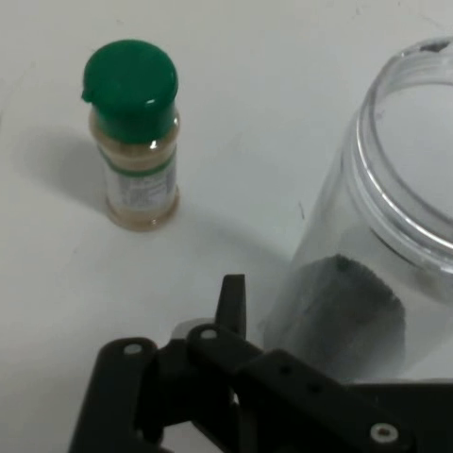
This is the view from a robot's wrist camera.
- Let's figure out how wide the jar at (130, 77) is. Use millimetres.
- 35 millimetres.
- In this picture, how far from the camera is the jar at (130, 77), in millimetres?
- 226 millimetres.
